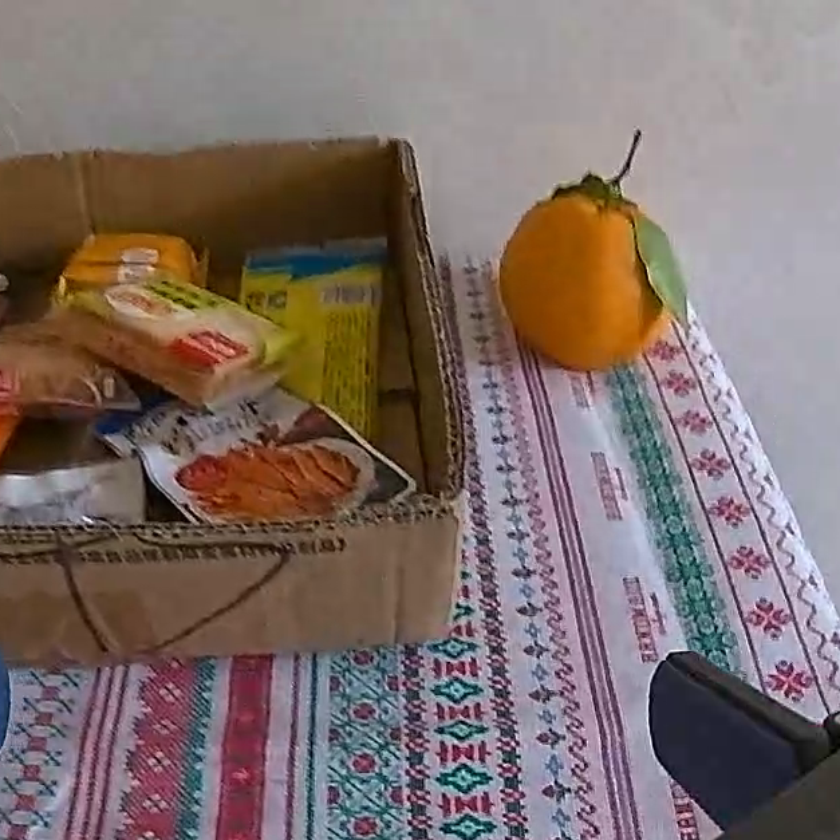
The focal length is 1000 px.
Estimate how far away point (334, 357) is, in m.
0.409
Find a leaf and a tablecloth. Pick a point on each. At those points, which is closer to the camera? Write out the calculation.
Leaf: at (659, 265), depth ~ 42.4 cm
Tablecloth: at (472, 777), depth ~ 29.4 cm
Depths: 29.4 < 42.4
Closer: tablecloth
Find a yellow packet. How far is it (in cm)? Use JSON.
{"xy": [185, 328], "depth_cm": 37.9}
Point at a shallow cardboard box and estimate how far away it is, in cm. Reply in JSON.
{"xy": [99, 590], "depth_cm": 29.7}
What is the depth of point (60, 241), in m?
0.494
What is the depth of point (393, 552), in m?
0.291
